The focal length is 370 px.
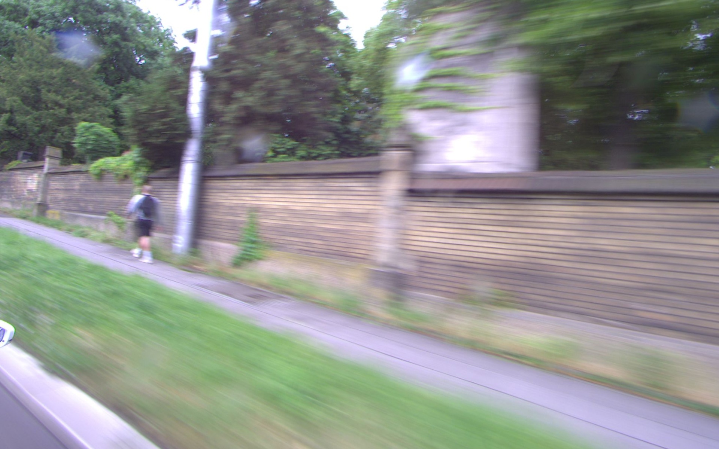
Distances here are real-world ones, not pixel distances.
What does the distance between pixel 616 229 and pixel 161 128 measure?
9.13 meters

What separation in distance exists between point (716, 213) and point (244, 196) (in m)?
8.00

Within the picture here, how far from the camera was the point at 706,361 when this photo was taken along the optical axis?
155 inches

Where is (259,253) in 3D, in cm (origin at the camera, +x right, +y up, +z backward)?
(-221, -41, -804)

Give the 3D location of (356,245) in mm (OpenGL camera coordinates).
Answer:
(-79, -188, -6676)

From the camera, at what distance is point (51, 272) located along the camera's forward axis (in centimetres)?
517

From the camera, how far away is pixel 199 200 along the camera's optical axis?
9.55 metres

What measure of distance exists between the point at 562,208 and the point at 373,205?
295 centimetres

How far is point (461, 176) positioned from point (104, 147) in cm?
1399

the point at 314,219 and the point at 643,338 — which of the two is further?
the point at 314,219

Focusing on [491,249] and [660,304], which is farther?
[491,249]

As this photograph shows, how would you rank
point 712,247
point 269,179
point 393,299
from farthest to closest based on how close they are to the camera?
1. point 269,179
2. point 393,299
3. point 712,247

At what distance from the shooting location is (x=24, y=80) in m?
20.2

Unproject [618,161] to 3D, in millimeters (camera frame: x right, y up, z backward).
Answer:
(4135, 1128, -5937)

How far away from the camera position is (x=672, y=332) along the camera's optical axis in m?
4.17

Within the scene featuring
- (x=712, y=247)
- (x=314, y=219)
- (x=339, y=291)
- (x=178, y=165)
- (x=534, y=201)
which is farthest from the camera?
(x=178, y=165)

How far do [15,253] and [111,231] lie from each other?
21.5 ft

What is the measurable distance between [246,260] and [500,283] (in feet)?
17.9

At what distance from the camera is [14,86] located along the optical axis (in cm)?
2076

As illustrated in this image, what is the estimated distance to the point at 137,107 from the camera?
8.62 meters

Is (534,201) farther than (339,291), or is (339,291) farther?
(339,291)

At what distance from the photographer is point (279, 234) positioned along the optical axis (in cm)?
782

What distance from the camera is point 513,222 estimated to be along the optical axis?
519 centimetres
